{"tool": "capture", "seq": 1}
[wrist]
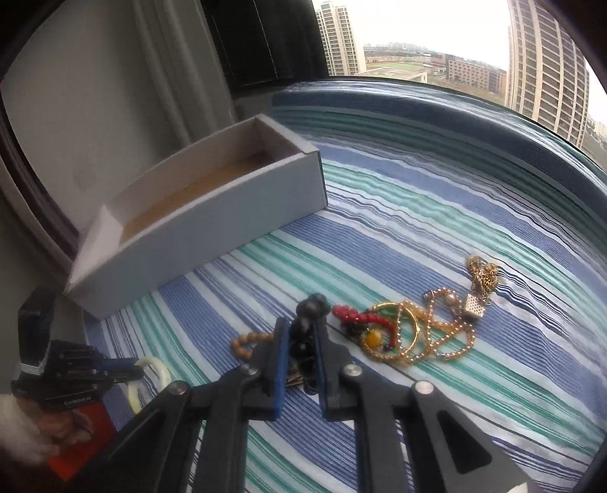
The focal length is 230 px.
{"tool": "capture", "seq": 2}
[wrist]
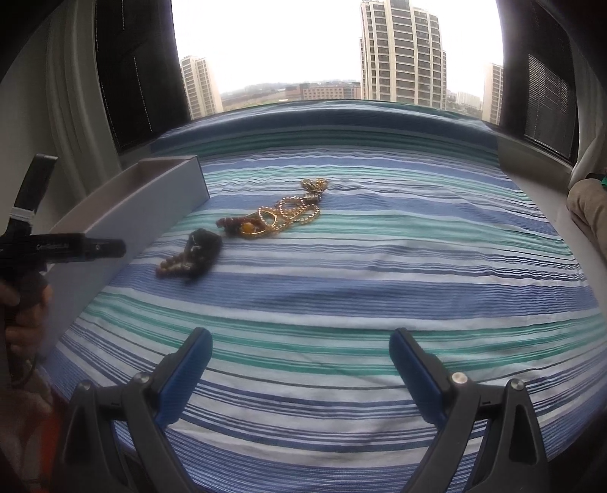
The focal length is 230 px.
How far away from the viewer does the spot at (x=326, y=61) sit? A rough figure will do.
57cm
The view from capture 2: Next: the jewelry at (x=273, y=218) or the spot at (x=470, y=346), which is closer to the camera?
the spot at (x=470, y=346)
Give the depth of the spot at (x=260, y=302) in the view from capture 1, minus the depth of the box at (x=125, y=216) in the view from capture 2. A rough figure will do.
-5cm
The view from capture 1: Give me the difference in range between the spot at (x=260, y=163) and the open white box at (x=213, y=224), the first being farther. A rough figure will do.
18cm
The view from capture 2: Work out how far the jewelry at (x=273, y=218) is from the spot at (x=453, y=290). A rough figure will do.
28cm
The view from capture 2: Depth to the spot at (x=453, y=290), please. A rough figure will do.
23cm
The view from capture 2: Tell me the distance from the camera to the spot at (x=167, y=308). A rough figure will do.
25cm
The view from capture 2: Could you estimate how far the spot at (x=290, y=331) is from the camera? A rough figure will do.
22cm
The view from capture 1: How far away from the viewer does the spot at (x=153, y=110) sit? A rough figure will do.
68cm
